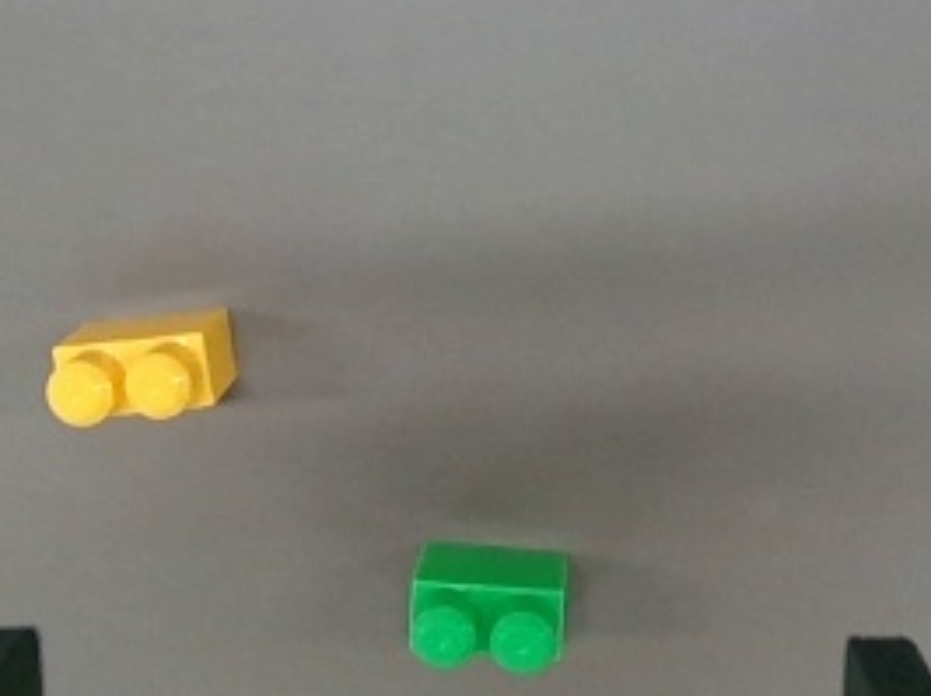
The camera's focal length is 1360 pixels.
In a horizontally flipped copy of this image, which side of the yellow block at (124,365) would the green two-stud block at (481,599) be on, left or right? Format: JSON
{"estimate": "left"}
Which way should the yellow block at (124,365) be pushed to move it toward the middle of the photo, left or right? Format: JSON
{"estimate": "right"}
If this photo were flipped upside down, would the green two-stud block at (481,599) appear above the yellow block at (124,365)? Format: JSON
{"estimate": "yes"}
